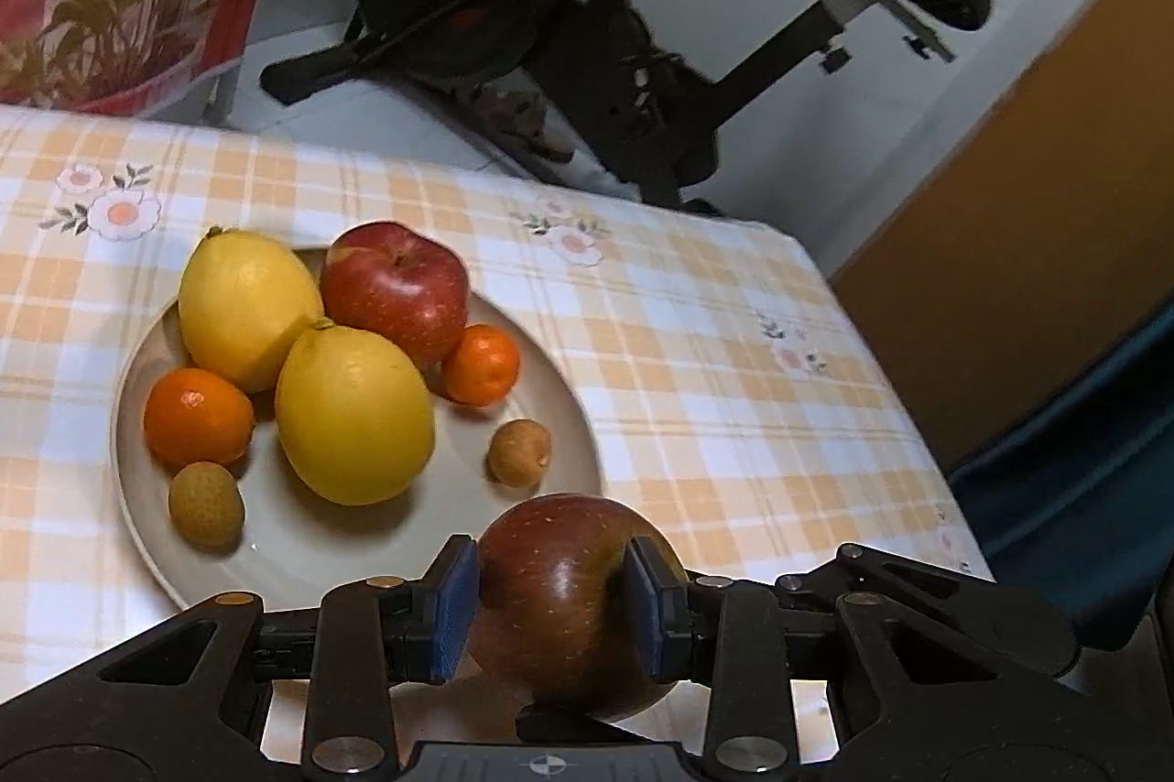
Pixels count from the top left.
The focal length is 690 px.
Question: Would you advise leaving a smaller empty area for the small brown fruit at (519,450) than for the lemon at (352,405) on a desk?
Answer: yes

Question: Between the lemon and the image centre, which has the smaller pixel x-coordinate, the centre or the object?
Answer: the object

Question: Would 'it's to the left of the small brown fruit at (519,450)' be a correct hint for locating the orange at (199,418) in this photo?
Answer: yes

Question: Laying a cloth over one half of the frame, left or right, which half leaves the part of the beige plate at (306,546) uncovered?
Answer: right

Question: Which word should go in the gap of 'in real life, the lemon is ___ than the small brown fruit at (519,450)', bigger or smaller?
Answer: bigger

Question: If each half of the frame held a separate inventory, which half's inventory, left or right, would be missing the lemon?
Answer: right

